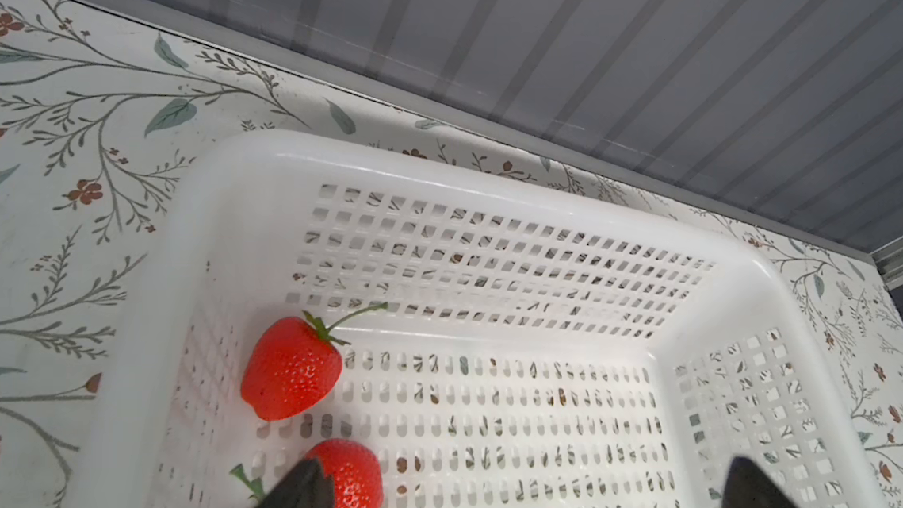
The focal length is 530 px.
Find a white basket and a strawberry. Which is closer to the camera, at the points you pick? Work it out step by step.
White basket: at (588, 352), depth ~ 36.9 cm
Strawberry: at (292, 371), depth ~ 24.2 cm
Depths: 24.2 < 36.9
Closer: strawberry
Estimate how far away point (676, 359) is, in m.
0.384
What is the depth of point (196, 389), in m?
0.189
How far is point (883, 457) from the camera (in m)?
0.476
